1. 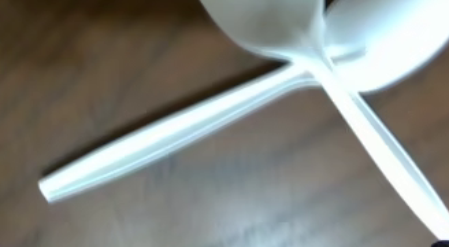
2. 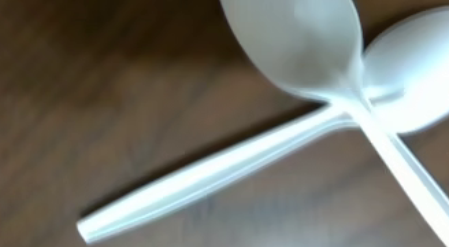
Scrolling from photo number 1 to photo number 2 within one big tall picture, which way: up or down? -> Up
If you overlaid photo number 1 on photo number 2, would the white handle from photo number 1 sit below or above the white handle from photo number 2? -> Above
